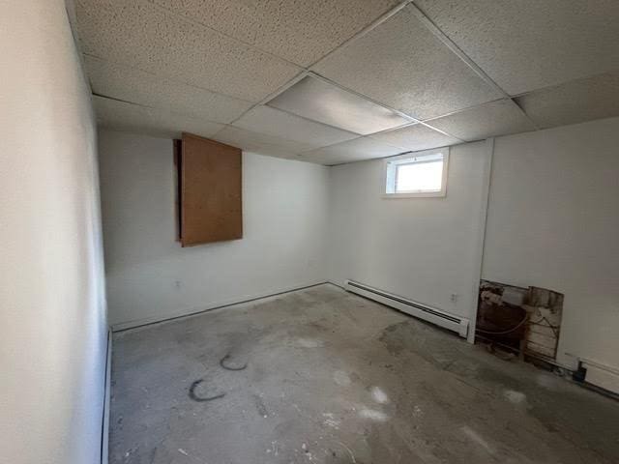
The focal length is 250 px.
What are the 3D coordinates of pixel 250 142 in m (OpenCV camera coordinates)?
(-0.72, -1.10, 3.02)

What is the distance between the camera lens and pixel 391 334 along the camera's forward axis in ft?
9.40

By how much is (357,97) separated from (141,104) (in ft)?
5.50

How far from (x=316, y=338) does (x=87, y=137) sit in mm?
2612

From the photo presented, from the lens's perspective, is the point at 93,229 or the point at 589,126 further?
the point at 589,126

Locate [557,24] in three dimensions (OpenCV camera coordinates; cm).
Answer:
(105, -87, 104)

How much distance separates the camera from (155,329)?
2.83 meters

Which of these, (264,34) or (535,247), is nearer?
(264,34)

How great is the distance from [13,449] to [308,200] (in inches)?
163

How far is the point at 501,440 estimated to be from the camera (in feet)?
5.20

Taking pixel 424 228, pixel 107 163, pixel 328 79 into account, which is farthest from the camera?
pixel 424 228

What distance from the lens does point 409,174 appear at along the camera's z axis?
11.6 ft

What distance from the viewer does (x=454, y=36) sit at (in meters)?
1.13

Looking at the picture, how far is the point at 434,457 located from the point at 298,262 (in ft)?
10.4

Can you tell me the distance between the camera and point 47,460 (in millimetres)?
532

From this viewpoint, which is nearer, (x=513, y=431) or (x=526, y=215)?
(x=513, y=431)

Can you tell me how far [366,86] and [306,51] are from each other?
1.65ft

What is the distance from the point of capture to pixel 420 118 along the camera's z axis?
6.91 ft

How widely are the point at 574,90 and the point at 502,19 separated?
3.38ft

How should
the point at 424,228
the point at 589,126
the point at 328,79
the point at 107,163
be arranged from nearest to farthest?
the point at 328,79
the point at 589,126
the point at 107,163
the point at 424,228

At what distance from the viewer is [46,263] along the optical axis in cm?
61

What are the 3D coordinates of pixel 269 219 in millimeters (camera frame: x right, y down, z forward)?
(-640, -193, 3928)

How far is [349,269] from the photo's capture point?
4324mm
